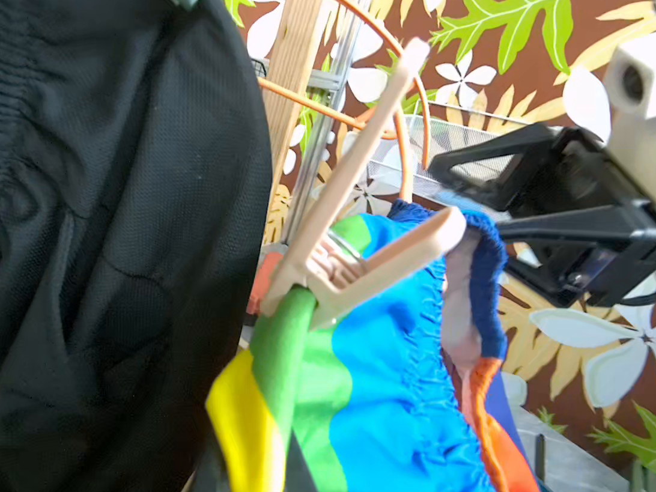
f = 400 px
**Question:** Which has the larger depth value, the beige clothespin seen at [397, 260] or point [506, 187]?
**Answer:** My answer is point [506, 187].

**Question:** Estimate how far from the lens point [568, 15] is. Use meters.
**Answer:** I'd say 0.698 m.

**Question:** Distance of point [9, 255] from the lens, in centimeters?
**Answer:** Somewhere near 14.5 cm.

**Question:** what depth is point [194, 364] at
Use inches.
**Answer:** It's about 8.0 in away.

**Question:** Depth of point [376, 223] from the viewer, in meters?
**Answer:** Around 0.163 m.

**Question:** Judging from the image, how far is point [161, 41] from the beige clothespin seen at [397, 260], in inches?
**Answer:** Estimated: 4.7 in.

